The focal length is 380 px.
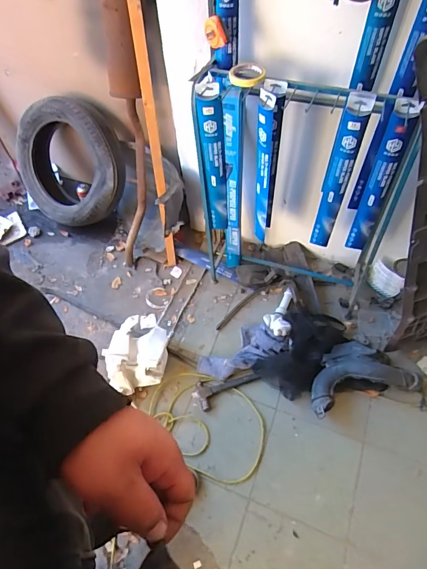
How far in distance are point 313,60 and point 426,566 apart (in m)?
1.480

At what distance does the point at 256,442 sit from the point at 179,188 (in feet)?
3.175

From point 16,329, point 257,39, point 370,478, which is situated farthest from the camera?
point 370,478

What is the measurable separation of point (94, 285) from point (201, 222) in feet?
1.888

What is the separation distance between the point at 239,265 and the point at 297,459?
78.3 cm

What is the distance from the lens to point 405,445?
125.4cm

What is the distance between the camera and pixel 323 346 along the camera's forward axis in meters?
1.399

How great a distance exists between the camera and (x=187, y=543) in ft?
3.744

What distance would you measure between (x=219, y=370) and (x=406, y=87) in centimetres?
105.0

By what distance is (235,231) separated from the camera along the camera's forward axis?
1.471 meters

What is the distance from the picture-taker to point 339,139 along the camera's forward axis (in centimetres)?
100.2

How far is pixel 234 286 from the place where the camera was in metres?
1.619

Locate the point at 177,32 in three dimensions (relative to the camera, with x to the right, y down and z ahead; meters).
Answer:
(-0.117, -0.823, 1.217)

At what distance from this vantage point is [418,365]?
1405 millimetres

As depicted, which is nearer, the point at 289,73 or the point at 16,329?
the point at 16,329

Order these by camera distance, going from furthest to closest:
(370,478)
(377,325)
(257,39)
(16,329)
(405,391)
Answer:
1. (377,325)
2. (405,391)
3. (370,478)
4. (257,39)
5. (16,329)

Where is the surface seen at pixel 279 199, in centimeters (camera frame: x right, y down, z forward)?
(26.6, -34.1, 151.2)

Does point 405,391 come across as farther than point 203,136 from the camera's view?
Yes

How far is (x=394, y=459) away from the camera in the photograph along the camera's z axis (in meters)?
1.231

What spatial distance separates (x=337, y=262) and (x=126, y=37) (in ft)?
3.823

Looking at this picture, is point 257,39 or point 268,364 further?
point 268,364

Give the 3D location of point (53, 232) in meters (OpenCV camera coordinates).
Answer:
(-0.782, -0.256, 1.822)

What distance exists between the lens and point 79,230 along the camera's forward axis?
1.864 meters
